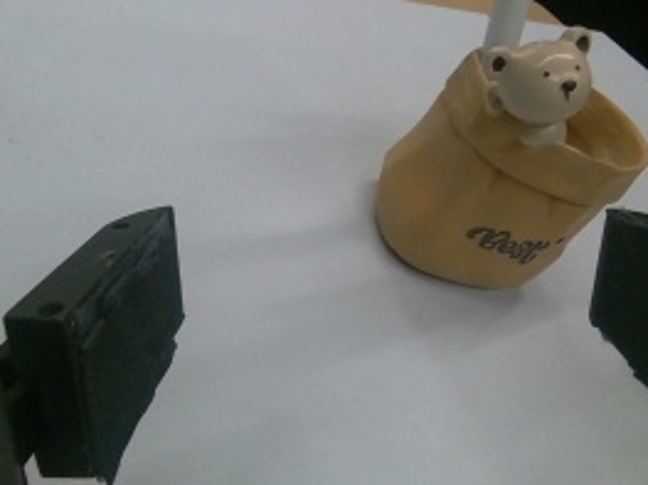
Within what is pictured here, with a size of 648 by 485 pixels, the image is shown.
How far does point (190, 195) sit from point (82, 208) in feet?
0.13

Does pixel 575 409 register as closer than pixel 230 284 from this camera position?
No

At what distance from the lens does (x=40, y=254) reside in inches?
6.44

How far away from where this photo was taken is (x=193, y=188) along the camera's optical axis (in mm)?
206

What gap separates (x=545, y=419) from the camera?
0.20 m

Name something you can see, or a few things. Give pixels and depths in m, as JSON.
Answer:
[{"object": "tan pouch-shaped cup", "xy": [498, 198], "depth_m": 0.187}]

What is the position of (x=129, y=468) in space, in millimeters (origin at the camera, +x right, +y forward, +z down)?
(-49, 135, 57)

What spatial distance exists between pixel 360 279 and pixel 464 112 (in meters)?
0.07

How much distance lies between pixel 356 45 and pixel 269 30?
0.06m

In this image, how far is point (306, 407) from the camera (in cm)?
16.4

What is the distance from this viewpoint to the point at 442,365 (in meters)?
0.19

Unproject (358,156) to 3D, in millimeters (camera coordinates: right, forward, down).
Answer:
(17, 261, -42)

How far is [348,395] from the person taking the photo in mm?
172

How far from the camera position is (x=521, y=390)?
0.659ft

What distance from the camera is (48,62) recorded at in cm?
22.2

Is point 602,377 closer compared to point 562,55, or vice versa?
point 562,55

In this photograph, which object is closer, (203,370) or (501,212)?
(203,370)
